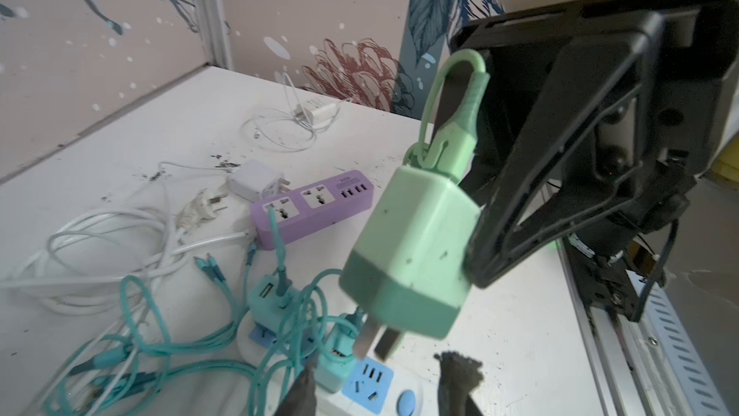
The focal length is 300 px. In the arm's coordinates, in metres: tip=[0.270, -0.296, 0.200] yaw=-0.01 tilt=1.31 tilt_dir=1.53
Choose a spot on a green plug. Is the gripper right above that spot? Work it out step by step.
Green plug: pixel (411, 253)
Going straight down, the gripper lands: below the image
Error right in the image ≈ 0.007 m
Error up in the image ≈ 0.019 m
Image right, in the arm's axes = (cos(yaw), sin(yaw)) = (cos(-0.01), sin(-0.01)) = (1.000, -0.010)
Image up, in the arm's axes = (-sin(yaw), cos(yaw)) = (0.010, 1.000)
Move = error right × image right + error up × image up = 0.007 × (1.000, -0.010) + 0.019 × (0.010, 1.000) = (0.007, 0.019) m
Target = tip + move = (0.270, -0.296) + (0.007, 0.019) = (0.277, -0.277) m
Length of the move = √(0.007² + 0.019²) = 0.02025 m
Lined up (within 0.02 m)? 0.02025 ≥ 0.02, so no
